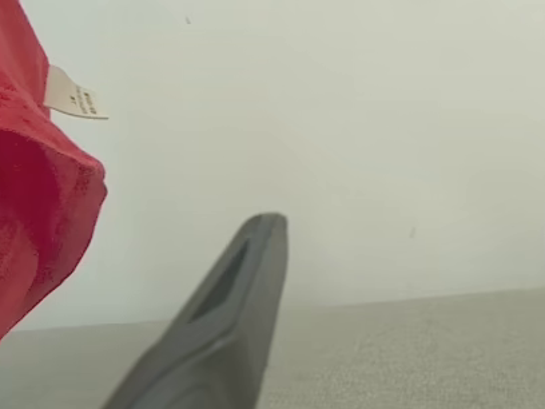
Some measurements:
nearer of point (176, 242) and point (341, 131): point (341, 131)
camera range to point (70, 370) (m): 0.53
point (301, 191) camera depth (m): 0.70
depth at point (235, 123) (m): 0.70
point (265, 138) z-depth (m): 0.69
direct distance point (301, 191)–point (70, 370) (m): 0.28
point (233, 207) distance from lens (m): 0.73
